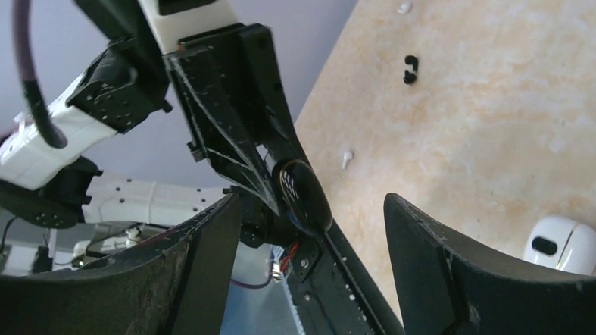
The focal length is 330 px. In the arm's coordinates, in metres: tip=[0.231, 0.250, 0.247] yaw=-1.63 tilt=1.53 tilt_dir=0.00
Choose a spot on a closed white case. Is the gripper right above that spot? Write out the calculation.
Closed white case: at (564, 245)
Going straight down, the gripper lands at: (549, 283)
Error right in the picture ≈ 0.028 m
Error up in the picture ≈ 0.017 m
Picture right, in the arm's axes = (cos(yaw), sin(yaw)) = (cos(-1.63), sin(-1.63)) = (-0.059, -0.998)
Picture up, in the arm's axes = (-sin(yaw), cos(yaw)) = (0.998, -0.059)
Move = error right × picture right + error up × picture up = 0.028 × (-0.059, -0.998) + 0.017 × (0.998, -0.059) = (0.015, -0.029) m
New position = tip + move = (0.231, 0.250) + (0.015, -0.029) = (0.246, 0.221) m
Length of the move = √(0.015² + (-0.029)²) = 0.033 m
Lined up (within 0.02 m)? 0.033 ≥ 0.02, so no
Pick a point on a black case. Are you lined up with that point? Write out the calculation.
Black case: at (303, 191)
Going straight down, the gripper lands at: (549, 283)
Error right in the picture ≈ -0.040 m
Error up in the picture ≈ 0.030 m
Picture right, in the arm's axes = (cos(yaw), sin(yaw)) = (cos(-1.63), sin(-1.63)) = (-0.059, -0.998)
Picture up, in the arm's axes = (-sin(yaw), cos(yaw)) = (0.998, -0.059)
Move = error right × picture right + error up × picture up = -0.040 × (-0.059, -0.998) + 0.030 × (0.998, -0.059) = (0.032, 0.038) m
New position = tip + move = (0.231, 0.250) + (0.032, 0.038) = (0.263, 0.288) m
Length of the move = √(0.032² + 0.038²) = 0.050 m
Lined up (within 0.02 m)? 0.050 ≥ 0.02, so no
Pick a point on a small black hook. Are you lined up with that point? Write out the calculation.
Small black hook: at (410, 79)
Going straight down, the gripper lands at: (549, 283)
Error right in the picture ≈ -0.069 m
Error up in the picture ≈ 0.300 m
Picture right, in the arm's axes = (cos(yaw), sin(yaw)) = (cos(-1.63), sin(-1.63)) = (-0.059, -0.998)
Picture up, in the arm's axes = (-sin(yaw), cos(yaw)) = (0.998, -0.059)
Move = error right × picture right + error up × picture up = -0.069 × (-0.059, -0.998) + 0.300 × (0.998, -0.059) = (0.303, 0.051) m
New position = tip + move = (0.231, 0.250) + (0.303, 0.051) = (0.534, 0.301) m
Length of the move = √(0.303² + 0.051²) = 0.307 m
Lined up (within 0.02 m)? 0.307 ≥ 0.02, so no
